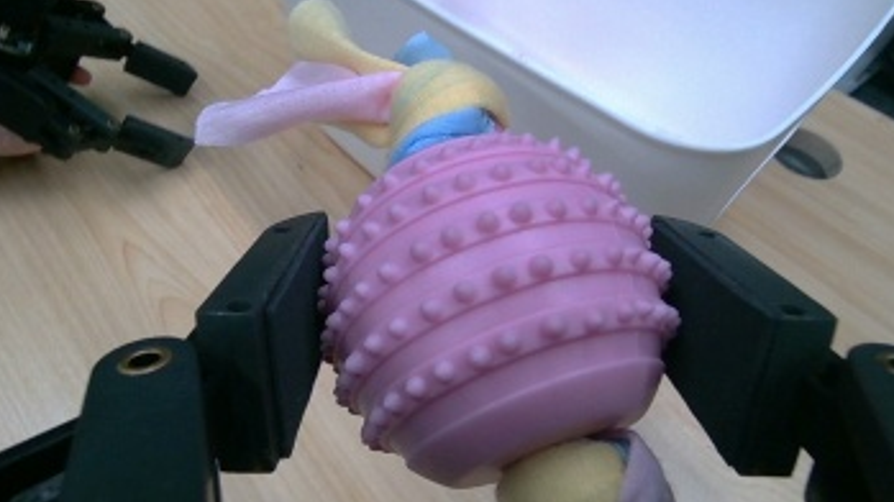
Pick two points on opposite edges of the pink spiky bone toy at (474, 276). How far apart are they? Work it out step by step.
True size ≈ 5.2 cm
Edges: (364, 415), (575, 151)
Size in the image = √((575 − 364)² + (415 − 151)²) = 338 px
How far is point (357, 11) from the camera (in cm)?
23.4
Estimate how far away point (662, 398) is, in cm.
27.2
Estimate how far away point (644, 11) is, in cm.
33.2
